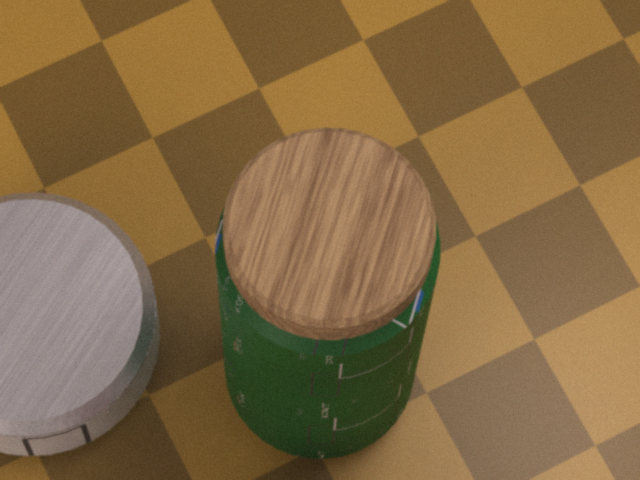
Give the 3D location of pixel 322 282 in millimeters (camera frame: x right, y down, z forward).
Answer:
(1, 12, 585)

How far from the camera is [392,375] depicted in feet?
2.114

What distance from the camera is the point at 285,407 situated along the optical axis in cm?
66.0

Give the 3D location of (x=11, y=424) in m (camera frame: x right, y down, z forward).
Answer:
(-0.100, 0.060, 0.687)

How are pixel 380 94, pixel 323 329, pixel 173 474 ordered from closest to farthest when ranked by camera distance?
pixel 323 329, pixel 173 474, pixel 380 94

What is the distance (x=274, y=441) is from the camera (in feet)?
2.318

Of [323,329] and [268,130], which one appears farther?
[268,130]

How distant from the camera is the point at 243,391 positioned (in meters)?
0.679

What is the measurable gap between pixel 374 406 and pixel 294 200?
10.1 centimetres

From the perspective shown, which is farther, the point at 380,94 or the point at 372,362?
the point at 380,94

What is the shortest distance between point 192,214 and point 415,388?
100 mm

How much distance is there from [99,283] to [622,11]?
22.2 cm

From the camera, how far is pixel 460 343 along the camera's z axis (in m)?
0.734

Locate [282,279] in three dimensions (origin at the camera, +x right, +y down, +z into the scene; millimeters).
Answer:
(-10, 11, 585)

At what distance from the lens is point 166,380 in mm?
728

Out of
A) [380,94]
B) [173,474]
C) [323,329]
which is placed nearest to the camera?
[323,329]

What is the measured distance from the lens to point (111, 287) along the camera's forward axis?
0.702 metres

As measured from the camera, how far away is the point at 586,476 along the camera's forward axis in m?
0.720

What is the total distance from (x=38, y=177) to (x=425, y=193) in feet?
0.669

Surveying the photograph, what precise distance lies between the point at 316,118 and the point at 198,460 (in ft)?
0.434

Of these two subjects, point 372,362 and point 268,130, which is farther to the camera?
point 268,130

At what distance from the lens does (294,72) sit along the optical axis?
0.768 m

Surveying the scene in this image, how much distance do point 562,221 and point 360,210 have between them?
6.89 inches
